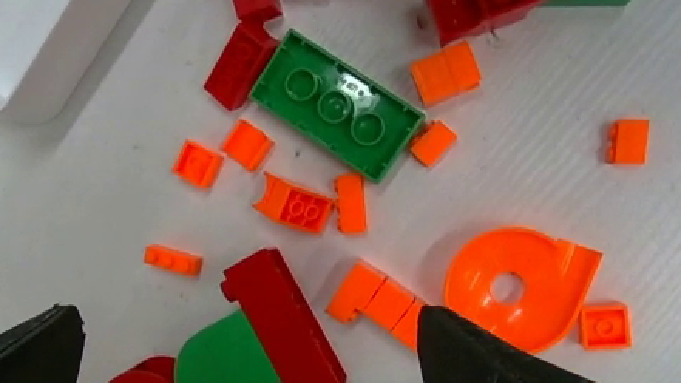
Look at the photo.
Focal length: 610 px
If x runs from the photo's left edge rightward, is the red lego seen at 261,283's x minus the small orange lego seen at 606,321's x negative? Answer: yes
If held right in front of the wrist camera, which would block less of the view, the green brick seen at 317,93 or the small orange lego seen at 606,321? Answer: the small orange lego
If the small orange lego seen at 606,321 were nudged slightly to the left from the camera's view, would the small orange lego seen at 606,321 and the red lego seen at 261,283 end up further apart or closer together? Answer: closer together
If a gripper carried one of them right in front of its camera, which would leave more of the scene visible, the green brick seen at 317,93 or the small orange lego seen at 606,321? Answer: the small orange lego
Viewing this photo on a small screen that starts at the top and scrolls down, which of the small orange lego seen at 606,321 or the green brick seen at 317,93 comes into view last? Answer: the small orange lego
